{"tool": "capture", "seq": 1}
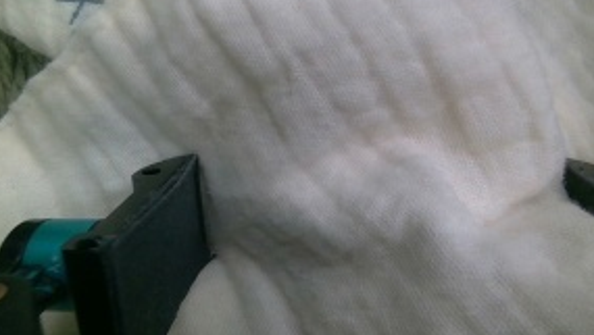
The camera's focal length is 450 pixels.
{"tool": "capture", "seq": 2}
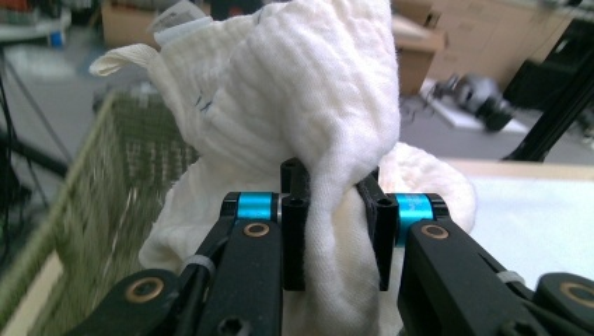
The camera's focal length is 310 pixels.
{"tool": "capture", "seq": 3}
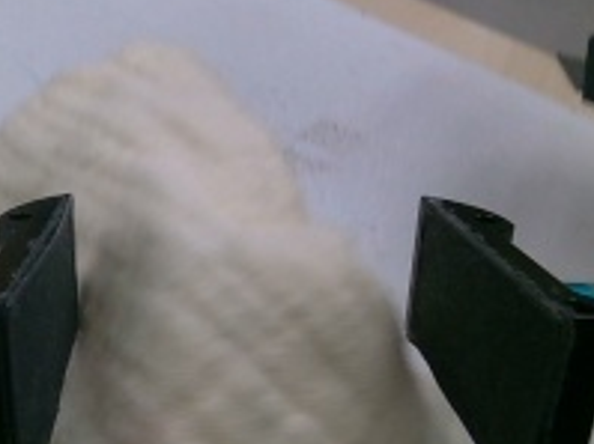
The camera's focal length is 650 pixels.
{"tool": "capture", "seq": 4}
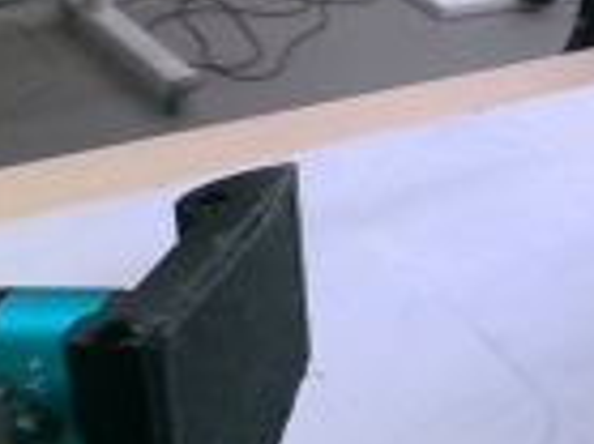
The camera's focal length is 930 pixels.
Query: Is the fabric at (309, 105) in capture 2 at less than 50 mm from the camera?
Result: No
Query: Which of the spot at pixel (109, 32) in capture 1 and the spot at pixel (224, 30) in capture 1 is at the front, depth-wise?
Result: The spot at pixel (224, 30) in capture 1
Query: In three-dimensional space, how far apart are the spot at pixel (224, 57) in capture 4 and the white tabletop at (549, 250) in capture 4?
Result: 1694 mm
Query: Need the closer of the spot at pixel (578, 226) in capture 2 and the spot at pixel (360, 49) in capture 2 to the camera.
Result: The spot at pixel (360, 49) in capture 2
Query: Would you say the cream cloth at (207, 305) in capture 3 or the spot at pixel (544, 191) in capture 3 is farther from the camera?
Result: The spot at pixel (544, 191) in capture 3
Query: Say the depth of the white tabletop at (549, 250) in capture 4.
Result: 450 mm
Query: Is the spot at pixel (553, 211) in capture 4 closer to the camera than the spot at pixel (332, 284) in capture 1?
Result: No
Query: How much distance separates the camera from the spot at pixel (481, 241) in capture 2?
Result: 385 mm
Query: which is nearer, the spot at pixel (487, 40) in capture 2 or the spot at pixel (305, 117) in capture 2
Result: The spot at pixel (305, 117) in capture 2
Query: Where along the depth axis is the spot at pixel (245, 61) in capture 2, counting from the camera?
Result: 127 mm
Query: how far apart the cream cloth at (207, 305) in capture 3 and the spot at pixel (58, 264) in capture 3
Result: 22 mm
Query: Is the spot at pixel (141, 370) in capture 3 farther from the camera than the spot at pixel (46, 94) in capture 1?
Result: No
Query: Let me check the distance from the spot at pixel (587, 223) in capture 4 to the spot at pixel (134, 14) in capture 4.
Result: 1897 mm
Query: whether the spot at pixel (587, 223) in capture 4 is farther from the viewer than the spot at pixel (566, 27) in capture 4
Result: No
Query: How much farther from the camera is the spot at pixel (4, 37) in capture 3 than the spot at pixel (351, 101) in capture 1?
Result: 187 mm
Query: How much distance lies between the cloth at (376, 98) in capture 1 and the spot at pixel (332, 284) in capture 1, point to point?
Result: 39 mm
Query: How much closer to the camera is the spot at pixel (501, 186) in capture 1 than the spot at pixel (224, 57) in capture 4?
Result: 1991 mm
